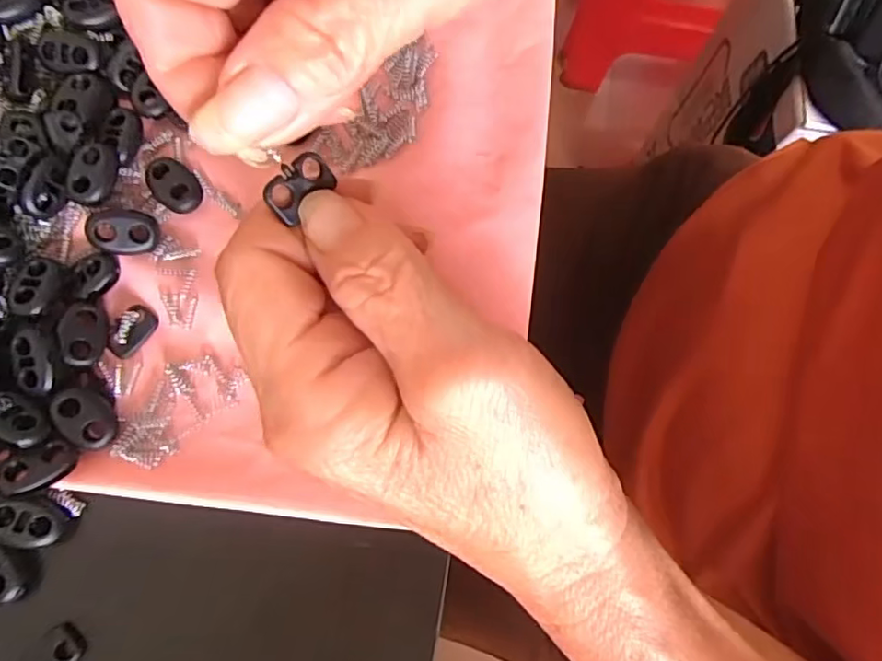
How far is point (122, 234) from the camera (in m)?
0.196
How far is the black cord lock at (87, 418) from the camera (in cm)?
18.4
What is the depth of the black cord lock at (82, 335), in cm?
19.2
